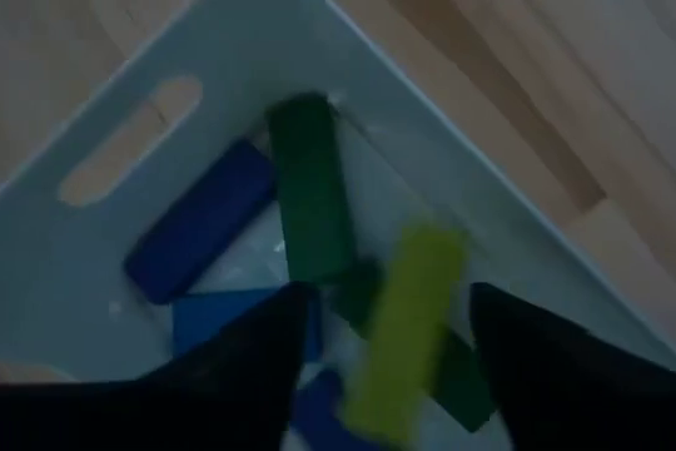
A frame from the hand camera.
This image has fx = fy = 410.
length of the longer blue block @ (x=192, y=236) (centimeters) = 7.6
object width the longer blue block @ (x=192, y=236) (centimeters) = 2.8
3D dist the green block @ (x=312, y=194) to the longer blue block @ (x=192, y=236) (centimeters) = 5.5
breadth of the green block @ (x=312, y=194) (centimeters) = 2.6
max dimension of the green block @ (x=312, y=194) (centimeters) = 7.3
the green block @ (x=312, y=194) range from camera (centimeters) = 15.8
